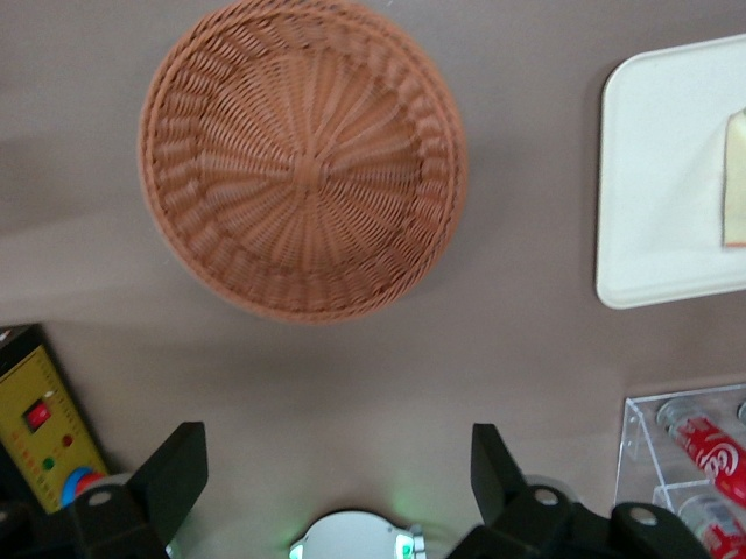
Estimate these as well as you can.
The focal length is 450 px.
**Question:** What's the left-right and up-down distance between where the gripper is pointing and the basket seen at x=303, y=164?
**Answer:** left: 5.7cm, up: 12.2cm

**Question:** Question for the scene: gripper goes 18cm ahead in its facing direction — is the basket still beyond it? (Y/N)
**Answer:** Y

